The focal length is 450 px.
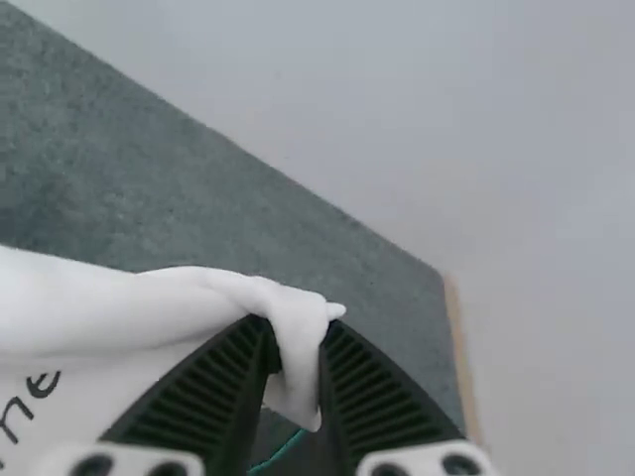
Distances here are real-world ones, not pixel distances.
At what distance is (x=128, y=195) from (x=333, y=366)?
0.358 meters

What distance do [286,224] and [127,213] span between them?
183 mm

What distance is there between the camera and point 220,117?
20.98 inches

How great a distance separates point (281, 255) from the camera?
0.494 metres

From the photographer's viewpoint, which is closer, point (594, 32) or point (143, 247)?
point (143, 247)

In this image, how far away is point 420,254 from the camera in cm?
69.8

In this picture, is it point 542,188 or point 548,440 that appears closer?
point 548,440

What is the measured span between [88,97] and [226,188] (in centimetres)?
15.6

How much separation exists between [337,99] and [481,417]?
436mm

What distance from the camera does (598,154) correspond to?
54.5cm

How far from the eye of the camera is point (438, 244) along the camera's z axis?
678mm

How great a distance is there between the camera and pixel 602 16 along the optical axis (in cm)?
43.0

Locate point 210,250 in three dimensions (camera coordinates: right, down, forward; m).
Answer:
(-0.113, 0.011, 0.433)

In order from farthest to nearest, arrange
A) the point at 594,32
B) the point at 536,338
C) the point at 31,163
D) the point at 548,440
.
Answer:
1. the point at 536,338
2. the point at 548,440
3. the point at 594,32
4. the point at 31,163

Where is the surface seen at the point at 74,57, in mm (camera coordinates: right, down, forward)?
(-253, -182, 449)

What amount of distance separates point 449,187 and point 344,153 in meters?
0.150

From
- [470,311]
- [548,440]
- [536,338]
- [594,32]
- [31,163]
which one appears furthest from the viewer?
[470,311]

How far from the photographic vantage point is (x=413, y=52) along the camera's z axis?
18.26 inches

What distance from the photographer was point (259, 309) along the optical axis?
12.5cm

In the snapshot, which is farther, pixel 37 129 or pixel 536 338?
pixel 536 338

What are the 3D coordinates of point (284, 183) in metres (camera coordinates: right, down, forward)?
(-0.055, -0.069, 0.566)

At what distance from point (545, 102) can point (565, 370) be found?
306mm

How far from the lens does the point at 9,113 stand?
14.58 inches
